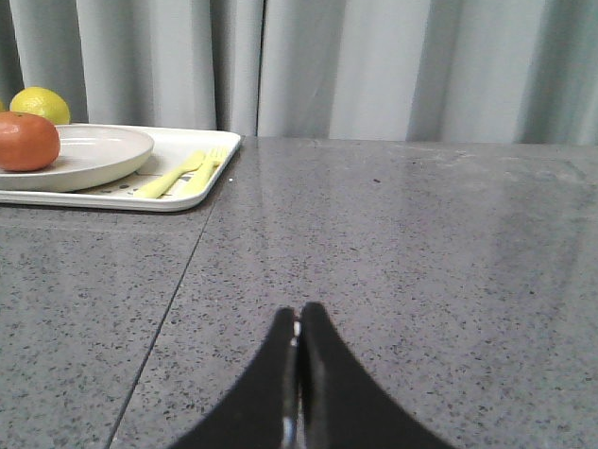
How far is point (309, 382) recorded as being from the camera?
0.282 feet

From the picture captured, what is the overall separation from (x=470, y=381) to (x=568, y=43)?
63.9cm

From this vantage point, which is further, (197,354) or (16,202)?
(16,202)

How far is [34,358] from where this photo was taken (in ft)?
0.80

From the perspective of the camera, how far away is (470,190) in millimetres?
514

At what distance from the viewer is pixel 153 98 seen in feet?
2.31

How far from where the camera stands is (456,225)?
42.4 cm

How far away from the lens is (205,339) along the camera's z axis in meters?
0.26

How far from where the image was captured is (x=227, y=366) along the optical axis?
24.4 cm

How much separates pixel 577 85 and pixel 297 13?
0.43 metres

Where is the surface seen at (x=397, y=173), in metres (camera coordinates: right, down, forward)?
(0.119, -0.062, 0.563)

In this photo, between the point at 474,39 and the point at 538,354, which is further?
the point at 474,39

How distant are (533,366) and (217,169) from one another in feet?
1.15

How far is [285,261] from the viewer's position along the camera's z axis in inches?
13.78

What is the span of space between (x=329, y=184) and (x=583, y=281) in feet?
0.85

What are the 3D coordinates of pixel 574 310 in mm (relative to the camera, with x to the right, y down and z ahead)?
(178, 55, 305)

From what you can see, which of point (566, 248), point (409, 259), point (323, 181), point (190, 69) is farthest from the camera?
point (190, 69)

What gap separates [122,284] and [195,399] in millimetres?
118

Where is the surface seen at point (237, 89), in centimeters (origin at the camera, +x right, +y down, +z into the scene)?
(-9.1, -20.1, 68.7)

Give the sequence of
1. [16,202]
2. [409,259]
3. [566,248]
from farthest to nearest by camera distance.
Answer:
1. [16,202]
2. [566,248]
3. [409,259]

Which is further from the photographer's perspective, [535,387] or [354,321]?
[354,321]

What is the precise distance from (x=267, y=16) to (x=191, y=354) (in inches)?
20.55

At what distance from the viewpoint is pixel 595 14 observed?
2.147 feet
